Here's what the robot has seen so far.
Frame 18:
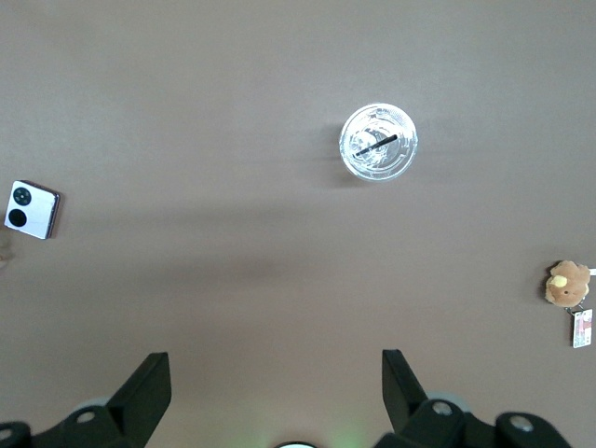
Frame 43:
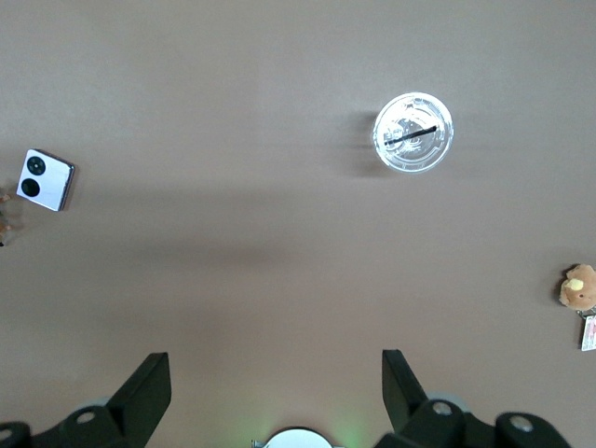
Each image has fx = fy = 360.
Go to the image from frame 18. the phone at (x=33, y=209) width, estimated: 79 mm
